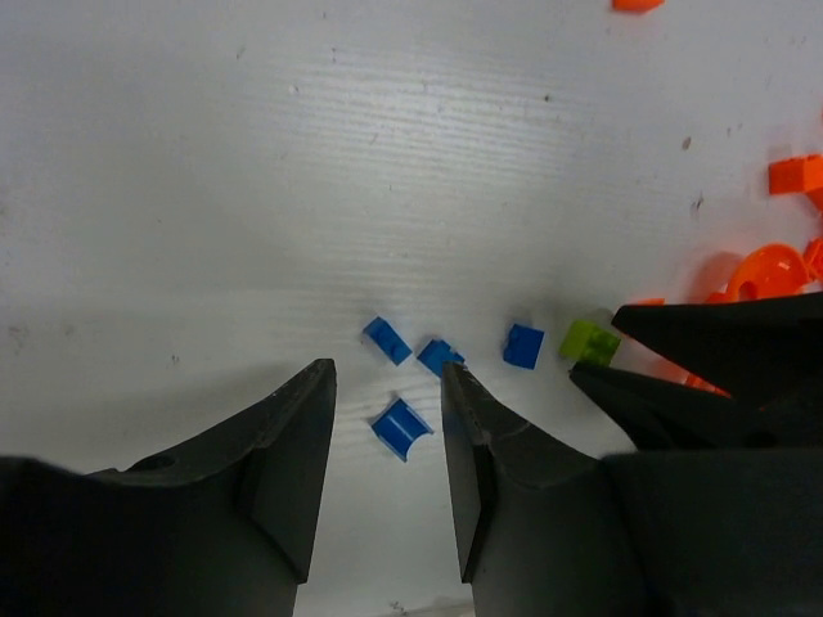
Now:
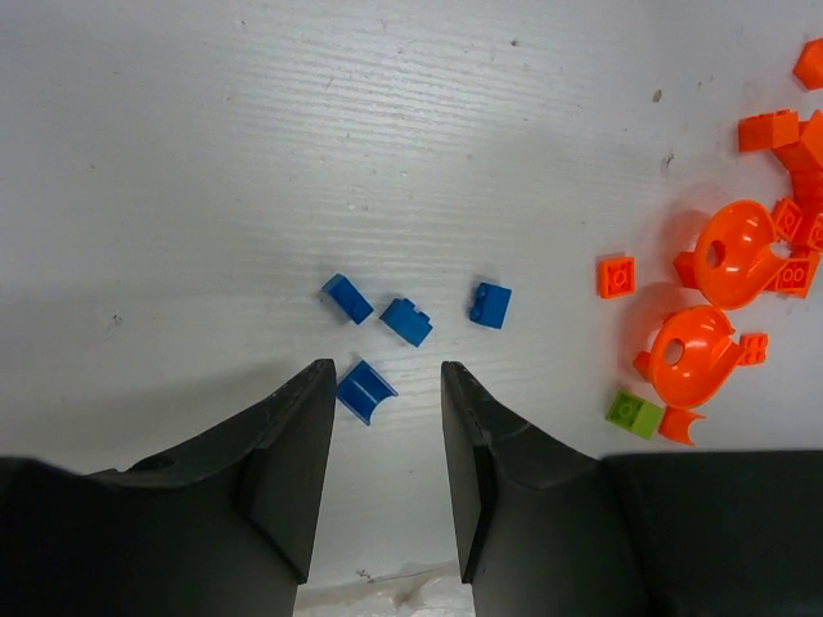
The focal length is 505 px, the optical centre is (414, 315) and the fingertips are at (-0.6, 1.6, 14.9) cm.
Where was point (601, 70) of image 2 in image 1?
[630, 120]
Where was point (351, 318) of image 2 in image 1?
[391, 359]
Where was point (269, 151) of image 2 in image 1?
[316, 203]
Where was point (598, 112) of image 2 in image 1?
[628, 160]
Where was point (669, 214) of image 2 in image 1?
[699, 255]
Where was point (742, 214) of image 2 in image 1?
[773, 256]
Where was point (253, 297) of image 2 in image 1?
[299, 339]
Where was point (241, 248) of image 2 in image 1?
[288, 293]
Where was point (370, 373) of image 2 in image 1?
[407, 411]
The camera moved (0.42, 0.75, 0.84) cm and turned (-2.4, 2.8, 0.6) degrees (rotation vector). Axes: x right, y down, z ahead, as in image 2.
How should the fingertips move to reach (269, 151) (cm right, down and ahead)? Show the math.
Match in image 1: (316, 203)
Lens distortion: small, but the point shifts too little to triangulate reliably
Depth by eye ≈ 15.7 cm
Right of the camera = (x - centre x) · depth / focal length = (269 - 414) · 15.7 / 505 = -4.5 cm
Down from the camera = (y - centre y) · depth / focal length = (151 - 315) · 15.7 / 505 = -5.1 cm
Offset = (right, down, depth) - fingertips = (-4.5, -5.1, 15.7) - (-0.6, 1.6, 14.9) = (-3.9, -6.7, 0.8) cm
Between the fingers? no
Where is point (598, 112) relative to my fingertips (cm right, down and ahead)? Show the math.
Match in image 1: (628, 160)
Lens distortion: small
Corrected for the turn = (628, 160) rotated by (2.4, -2.8, -0.6) degrees = (600, 138)
Parallax in y = 138 - 112 = 26 px
Pixels from centre = 138 - 315 = -177 px
Depth = (focal length · move down - pixels from centre · move ahead) / parallax = (505 · 0.75 - (-177) · 0.84) / 26 = (378.75 - (-148.68)) / 26 = 527.43 / 26 = 20.3 cm
Right of the camera ≈ 7.5 cm
Down from the camera ≈ -8.3 cm
Offset = (right, down, depth) - fingertips = (7.5, -8.3, 20.3) - (-0.6, 1.6, 14.9) = (8.1, -9.9, 5.4) cm
Between the fingers? no
